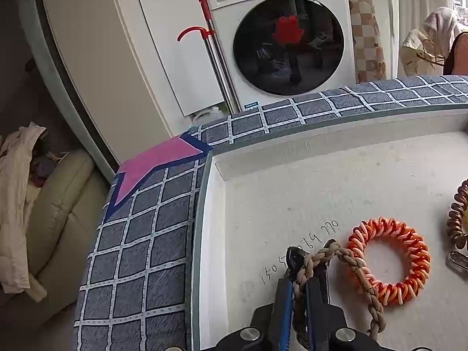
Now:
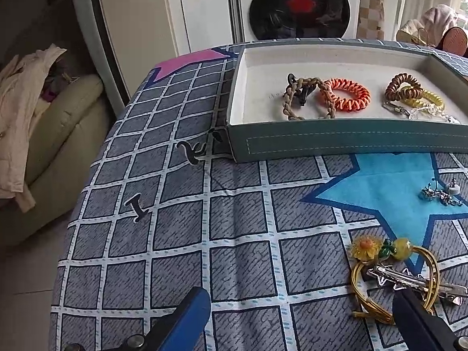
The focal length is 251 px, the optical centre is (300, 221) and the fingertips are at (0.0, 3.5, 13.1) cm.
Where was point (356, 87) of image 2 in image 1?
[405, 234]
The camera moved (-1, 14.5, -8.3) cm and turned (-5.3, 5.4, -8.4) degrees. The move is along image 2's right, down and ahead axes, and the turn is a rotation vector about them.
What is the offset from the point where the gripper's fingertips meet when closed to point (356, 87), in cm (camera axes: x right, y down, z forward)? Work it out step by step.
In image 1: (405, 234)
Lens distortion: too large to triangulate
Estimated depth ≈ 23.3 cm
Right of the camera ≈ 6.0 cm
Down from the camera ≈ -14.2 cm
From the fingertips = (right, down, depth) - fingertips = (6.0, -14.2, 23.3) - (0.0, 3.5, 13.1) = (6.0, -17.7, 10.2) cm
Is that point where the fingertips would close? no
